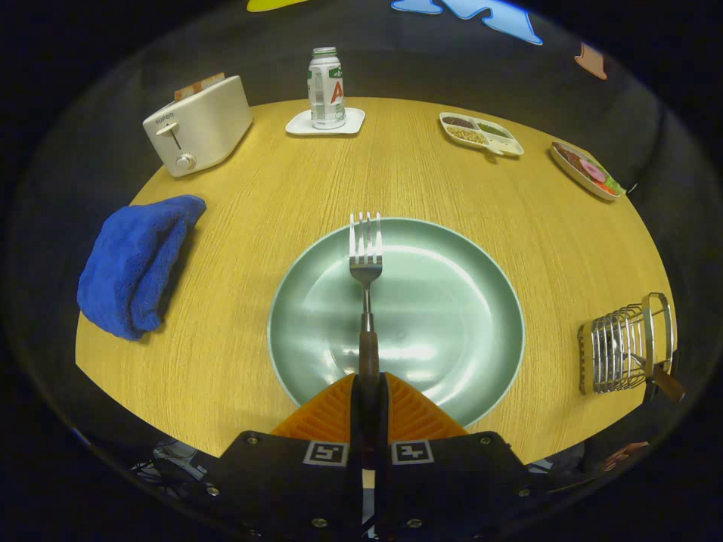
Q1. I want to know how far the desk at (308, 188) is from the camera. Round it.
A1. 27 centimeters

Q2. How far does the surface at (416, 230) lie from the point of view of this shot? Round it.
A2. 22 centimeters

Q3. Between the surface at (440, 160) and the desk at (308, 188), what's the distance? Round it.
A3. 20 centimeters

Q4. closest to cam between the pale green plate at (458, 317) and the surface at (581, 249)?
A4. the pale green plate at (458, 317)

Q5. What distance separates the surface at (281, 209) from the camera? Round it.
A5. 25 centimeters

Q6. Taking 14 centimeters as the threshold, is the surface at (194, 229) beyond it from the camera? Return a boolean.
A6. true

